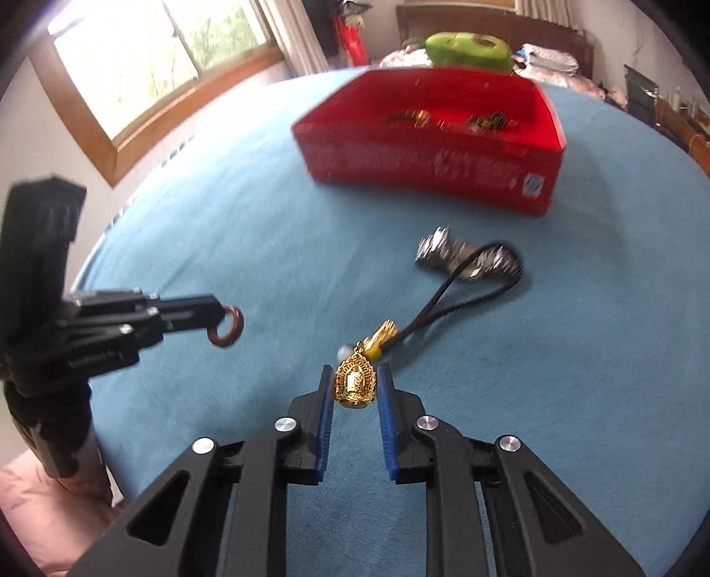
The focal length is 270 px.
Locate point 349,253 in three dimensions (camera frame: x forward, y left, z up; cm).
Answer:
(21.2, 0.4, 3.9)

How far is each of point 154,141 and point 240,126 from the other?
1.010 meters

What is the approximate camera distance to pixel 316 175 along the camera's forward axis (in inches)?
10.45

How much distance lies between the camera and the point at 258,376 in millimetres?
181

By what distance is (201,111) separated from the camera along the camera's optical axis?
108.3cm

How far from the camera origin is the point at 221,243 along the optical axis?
0.263 metres

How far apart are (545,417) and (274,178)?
0.353 m

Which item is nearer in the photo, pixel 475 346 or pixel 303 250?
pixel 475 346

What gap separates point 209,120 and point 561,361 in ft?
5.848

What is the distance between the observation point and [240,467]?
63mm

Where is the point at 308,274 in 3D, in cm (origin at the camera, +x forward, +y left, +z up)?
(21.2, 3.7, 2.3)

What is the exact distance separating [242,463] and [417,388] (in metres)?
0.112

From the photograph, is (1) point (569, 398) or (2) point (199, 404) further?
(2) point (199, 404)

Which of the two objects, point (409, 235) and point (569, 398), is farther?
point (409, 235)

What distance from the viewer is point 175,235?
30.6 cm

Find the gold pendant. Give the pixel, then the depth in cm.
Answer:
(355, 384), 11.4 cm

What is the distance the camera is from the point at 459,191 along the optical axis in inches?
8.28

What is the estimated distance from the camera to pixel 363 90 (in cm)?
30.7
